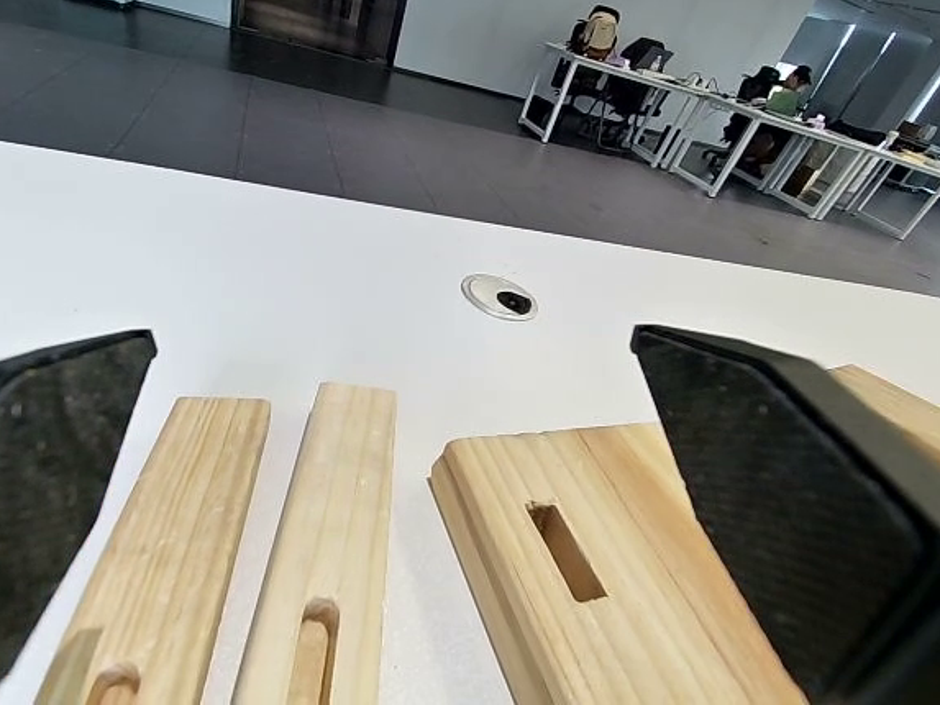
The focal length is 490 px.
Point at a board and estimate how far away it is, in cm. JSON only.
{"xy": [141, 632], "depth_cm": 13.3}
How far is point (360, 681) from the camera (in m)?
0.134
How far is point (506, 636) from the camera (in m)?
0.162
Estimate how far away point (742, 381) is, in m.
0.067
